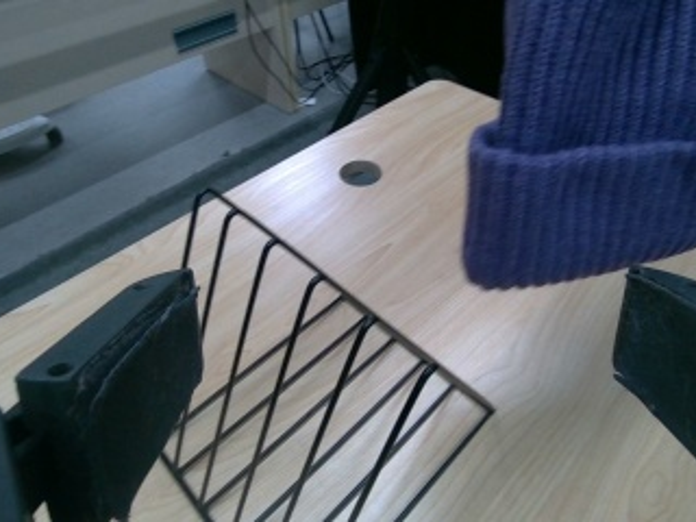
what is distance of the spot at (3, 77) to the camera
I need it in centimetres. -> 112.6
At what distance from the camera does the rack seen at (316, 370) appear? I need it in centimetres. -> 37.0
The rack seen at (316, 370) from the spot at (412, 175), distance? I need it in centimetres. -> 26.9
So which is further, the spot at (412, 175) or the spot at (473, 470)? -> spot at (412, 175)
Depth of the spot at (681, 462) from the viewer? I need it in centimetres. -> 31.3
